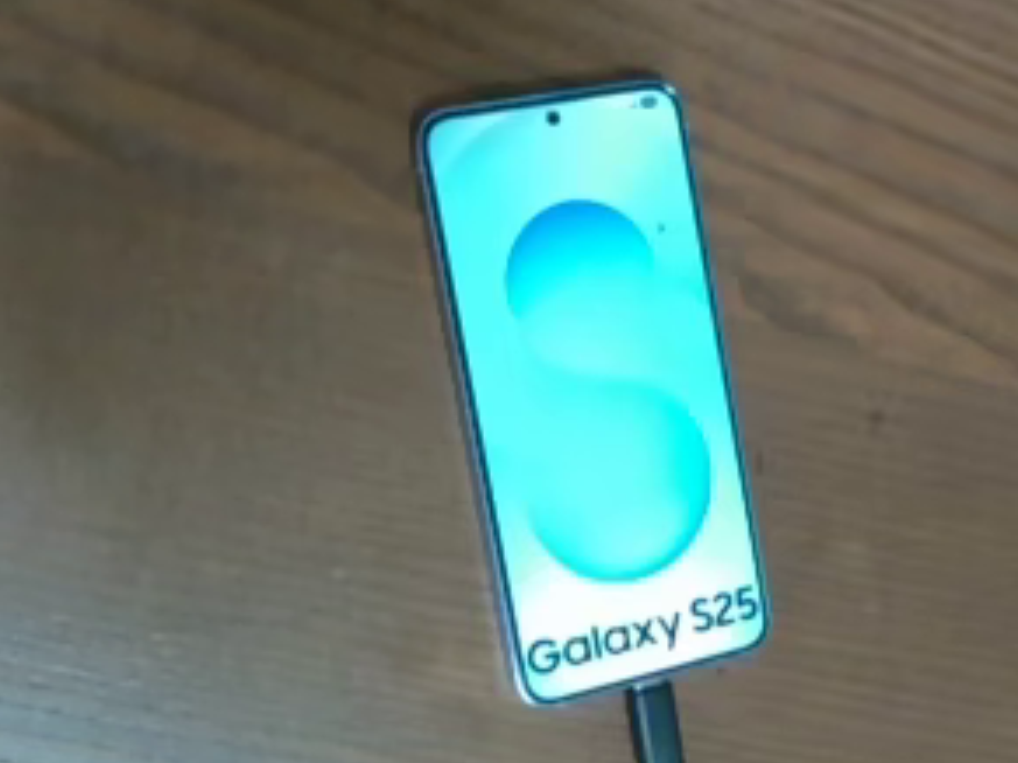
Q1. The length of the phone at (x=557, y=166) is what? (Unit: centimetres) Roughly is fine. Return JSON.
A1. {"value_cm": 15}

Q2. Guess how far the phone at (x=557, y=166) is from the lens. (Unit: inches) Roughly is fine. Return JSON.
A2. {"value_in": 11}

